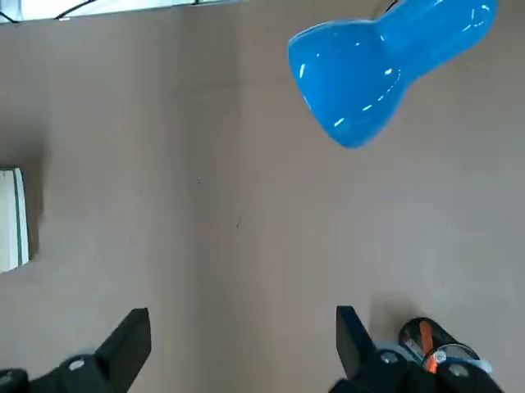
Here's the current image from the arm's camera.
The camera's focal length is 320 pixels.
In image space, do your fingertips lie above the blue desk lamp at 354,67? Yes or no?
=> no
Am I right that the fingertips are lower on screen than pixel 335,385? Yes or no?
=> no
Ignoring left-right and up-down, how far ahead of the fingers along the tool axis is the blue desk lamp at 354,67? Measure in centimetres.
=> 9.4
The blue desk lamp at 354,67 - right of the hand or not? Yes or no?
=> yes
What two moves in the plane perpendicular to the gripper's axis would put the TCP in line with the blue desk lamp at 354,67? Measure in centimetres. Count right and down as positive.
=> [7.5, -14.1]
